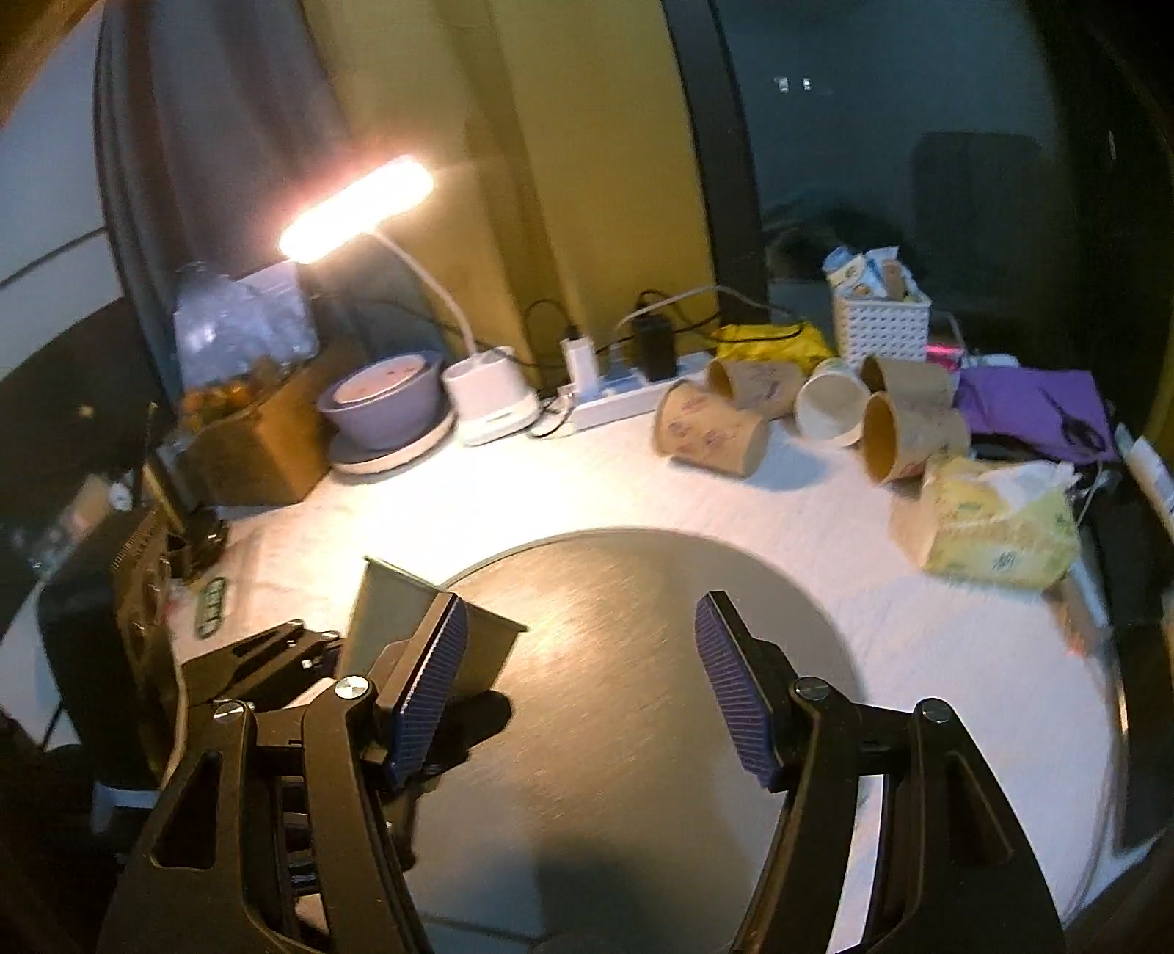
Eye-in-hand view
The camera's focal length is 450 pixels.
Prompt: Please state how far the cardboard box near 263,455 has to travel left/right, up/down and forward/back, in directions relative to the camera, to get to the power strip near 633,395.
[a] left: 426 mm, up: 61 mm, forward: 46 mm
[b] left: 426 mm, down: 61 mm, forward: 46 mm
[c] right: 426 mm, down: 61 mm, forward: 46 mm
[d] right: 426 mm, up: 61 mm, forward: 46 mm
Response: [d] right: 426 mm, up: 61 mm, forward: 46 mm

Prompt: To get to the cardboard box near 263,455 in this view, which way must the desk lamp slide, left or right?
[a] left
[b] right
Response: [a] left

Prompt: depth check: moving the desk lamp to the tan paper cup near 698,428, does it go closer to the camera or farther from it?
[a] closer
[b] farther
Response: [a] closer

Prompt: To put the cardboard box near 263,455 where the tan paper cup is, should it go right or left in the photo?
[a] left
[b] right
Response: [b] right

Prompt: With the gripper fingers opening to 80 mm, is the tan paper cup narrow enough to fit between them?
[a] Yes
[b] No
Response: [a] Yes

